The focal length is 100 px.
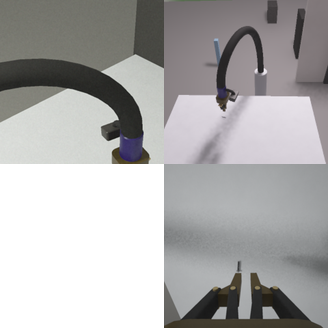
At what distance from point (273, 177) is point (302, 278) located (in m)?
0.223

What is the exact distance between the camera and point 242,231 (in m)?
0.203

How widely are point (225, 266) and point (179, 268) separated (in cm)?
10.4

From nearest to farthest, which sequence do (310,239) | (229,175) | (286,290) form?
1. (229,175)
2. (310,239)
3. (286,290)

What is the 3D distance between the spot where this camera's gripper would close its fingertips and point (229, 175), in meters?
0.187

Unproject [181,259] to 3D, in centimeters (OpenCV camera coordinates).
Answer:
(-14.3, 3.0, 21.5)

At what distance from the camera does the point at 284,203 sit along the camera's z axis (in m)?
0.193

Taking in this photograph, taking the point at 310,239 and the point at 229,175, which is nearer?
the point at 229,175

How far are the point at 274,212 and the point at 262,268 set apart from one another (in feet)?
0.398

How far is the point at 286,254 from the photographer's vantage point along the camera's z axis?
0.212 meters

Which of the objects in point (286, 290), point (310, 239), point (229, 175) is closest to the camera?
point (229, 175)

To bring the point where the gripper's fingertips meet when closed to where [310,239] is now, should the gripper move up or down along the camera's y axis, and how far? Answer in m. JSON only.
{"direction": "up", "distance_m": 0.053}

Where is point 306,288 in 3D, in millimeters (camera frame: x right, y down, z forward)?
(141, 100, 227)

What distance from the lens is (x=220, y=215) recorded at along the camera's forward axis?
197 mm

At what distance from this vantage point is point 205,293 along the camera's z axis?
9.09 inches

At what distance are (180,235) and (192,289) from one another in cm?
12.9

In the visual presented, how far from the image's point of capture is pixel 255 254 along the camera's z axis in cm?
21.2

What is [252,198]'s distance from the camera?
0.191 m

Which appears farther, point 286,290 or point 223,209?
point 286,290

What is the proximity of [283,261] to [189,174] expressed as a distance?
0.256m

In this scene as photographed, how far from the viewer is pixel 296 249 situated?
21.0cm

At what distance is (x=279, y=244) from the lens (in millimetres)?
208

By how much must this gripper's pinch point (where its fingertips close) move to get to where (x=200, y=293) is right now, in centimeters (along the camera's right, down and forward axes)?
(-10.8, 7.5, 11.3)

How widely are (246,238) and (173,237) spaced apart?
0.157 meters

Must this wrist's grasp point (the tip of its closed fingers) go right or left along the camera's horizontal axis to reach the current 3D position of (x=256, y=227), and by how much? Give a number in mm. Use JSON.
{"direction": "right", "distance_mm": 22}

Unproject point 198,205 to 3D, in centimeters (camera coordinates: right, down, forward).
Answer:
(-9.5, -8.2, 19.4)
